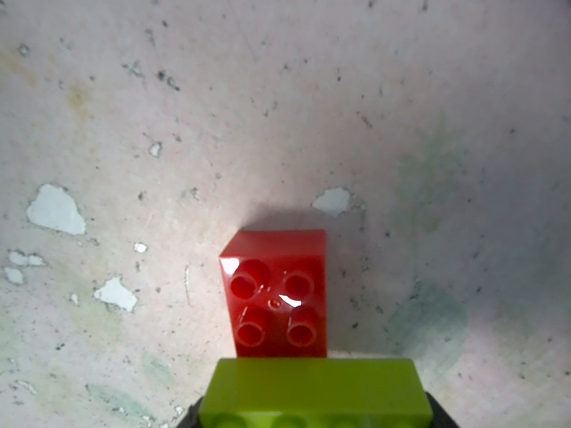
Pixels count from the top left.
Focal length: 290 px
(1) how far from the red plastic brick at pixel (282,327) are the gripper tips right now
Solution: Distance is 3.0 centimeters.
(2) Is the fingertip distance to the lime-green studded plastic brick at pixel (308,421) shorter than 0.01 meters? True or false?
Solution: False.
